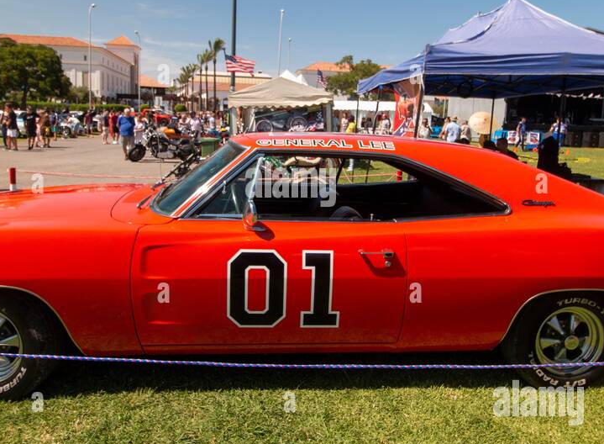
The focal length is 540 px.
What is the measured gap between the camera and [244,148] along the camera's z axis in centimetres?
321

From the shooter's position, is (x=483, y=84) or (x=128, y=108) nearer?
(x=483, y=84)

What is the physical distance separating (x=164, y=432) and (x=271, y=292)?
0.88m

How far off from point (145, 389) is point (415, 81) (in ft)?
21.1

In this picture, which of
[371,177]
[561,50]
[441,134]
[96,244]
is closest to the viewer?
[96,244]

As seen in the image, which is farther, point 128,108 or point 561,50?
point 128,108

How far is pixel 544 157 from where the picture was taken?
24.8 ft

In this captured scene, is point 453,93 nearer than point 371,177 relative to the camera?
Yes

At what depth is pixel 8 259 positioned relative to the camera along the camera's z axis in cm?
269

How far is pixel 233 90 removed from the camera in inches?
692

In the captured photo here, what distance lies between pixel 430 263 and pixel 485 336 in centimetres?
58

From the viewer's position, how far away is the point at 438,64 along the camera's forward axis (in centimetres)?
685

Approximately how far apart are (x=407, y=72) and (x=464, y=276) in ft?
18.9

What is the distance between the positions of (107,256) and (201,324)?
0.61 m

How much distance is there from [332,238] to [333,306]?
0.37m

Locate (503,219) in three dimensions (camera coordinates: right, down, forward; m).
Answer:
(1.14, -0.01, 3.07)

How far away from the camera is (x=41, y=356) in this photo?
2799mm

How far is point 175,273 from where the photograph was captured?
2775 mm

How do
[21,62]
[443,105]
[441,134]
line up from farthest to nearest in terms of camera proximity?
[21,62] > [443,105] > [441,134]

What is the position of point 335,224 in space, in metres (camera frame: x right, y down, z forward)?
(0.18, 0.01, 2.96)

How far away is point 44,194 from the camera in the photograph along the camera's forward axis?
12.2 feet

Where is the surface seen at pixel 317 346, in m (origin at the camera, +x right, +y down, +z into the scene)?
(0.09, 0.69, 2.98)

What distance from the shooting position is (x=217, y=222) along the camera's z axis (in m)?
2.90
